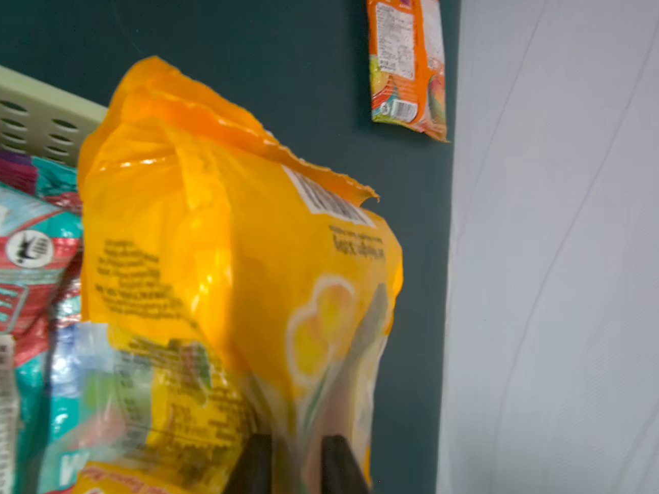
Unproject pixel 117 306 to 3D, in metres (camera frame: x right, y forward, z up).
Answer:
(-0.058, 0.086, -0.015)

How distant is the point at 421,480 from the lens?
1.369 feet

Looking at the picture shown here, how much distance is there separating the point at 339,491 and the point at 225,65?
10.39 inches

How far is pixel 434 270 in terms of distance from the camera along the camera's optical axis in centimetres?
45.6

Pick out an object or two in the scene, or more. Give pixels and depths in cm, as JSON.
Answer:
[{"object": "yellow packet", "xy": [223, 237], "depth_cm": 7.5}]

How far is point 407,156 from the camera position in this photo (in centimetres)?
42.2

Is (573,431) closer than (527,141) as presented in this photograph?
Yes

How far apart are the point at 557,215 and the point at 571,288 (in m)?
0.076

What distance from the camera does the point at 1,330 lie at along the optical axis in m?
0.102

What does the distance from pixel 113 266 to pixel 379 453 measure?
0.357 m

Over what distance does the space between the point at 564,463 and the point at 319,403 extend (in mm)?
415

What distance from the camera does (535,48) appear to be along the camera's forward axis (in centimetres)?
45.3

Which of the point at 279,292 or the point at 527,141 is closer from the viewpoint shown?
the point at 279,292

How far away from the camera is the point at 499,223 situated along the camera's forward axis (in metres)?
0.453

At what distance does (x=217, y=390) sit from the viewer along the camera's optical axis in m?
0.078

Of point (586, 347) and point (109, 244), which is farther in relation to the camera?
point (586, 347)

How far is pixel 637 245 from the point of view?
1.196 ft

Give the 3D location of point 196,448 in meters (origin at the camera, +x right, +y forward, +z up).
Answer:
(-0.035, 0.083, -0.048)
